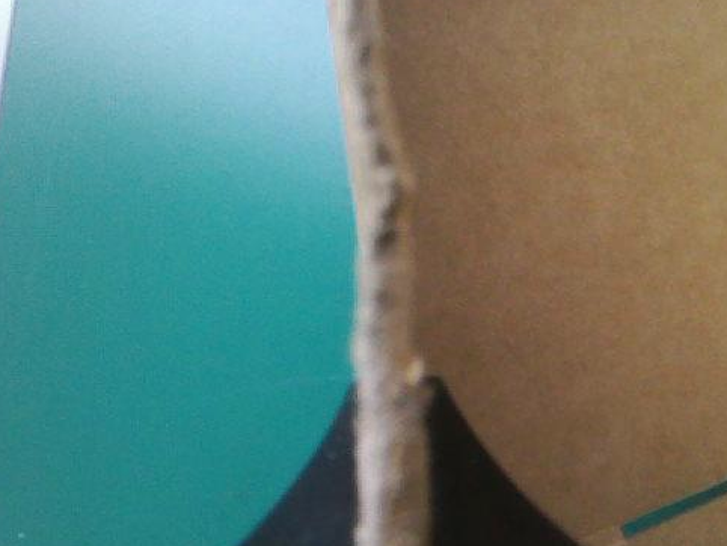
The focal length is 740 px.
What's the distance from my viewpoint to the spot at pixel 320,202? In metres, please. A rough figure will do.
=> That's 0.33 metres.
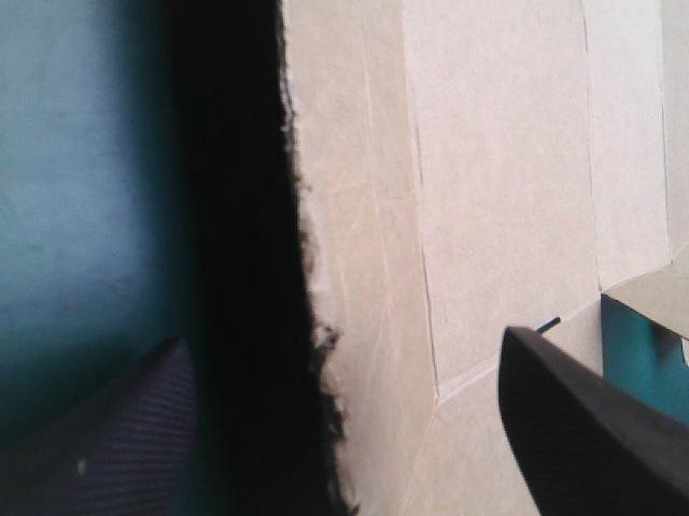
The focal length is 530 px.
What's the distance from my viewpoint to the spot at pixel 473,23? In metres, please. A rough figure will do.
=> That's 0.23 metres.
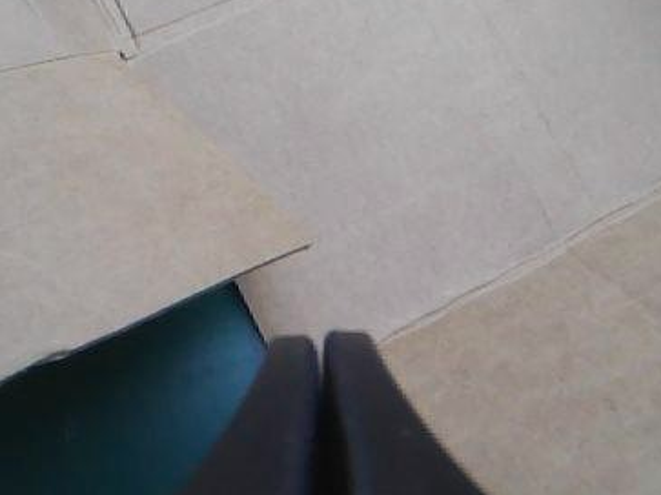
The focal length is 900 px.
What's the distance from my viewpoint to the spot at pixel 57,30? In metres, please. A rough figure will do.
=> That's 0.24 metres.
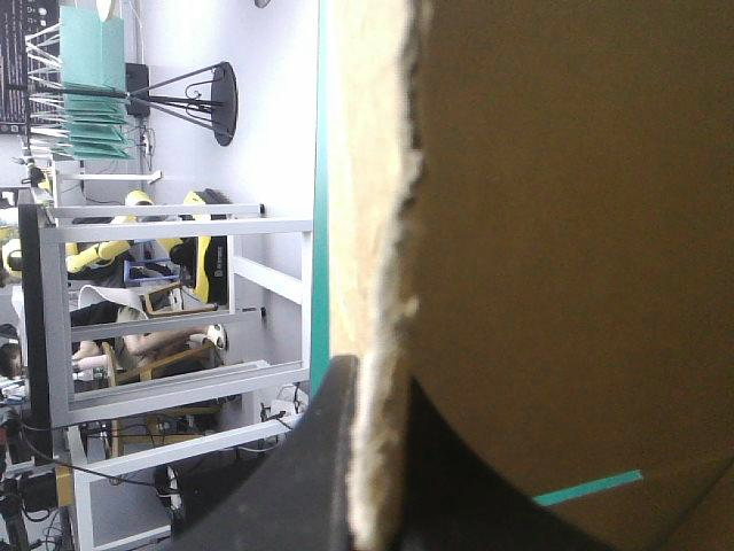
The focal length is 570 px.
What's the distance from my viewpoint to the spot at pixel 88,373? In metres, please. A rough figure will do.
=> That's 2.91 metres.
